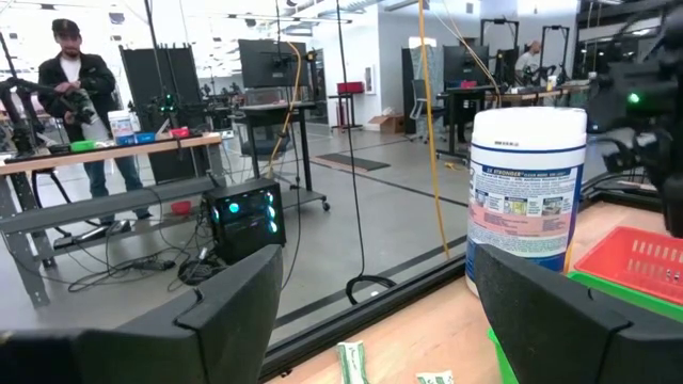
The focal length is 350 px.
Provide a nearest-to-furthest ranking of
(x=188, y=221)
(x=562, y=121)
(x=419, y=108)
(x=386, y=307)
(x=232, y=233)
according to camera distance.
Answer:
(x=562, y=121) < (x=386, y=307) < (x=232, y=233) < (x=188, y=221) < (x=419, y=108)

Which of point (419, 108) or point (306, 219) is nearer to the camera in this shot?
point (306, 219)

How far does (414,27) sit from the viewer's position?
520.3 cm

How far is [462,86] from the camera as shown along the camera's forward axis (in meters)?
3.619

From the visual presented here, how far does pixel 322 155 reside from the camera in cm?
428.9

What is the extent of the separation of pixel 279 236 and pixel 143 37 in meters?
3.306

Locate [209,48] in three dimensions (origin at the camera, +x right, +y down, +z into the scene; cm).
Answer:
(-160.4, -174.9, 408.5)

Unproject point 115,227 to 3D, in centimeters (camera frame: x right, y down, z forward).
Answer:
(-163.2, 23.1, 244.5)

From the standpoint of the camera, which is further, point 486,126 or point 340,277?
point 340,277

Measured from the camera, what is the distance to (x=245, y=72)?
2.159m

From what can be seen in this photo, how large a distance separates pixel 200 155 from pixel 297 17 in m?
3.191

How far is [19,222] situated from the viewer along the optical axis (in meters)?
1.433

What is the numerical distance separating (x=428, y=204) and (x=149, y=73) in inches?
80.14

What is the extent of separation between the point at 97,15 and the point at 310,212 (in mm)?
3311

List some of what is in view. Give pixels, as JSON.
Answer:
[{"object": "person", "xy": [69, 85]}]

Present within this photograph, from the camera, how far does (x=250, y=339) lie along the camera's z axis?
8.0cm

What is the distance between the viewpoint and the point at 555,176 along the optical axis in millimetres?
305

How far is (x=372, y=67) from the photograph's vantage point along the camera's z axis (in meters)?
5.159
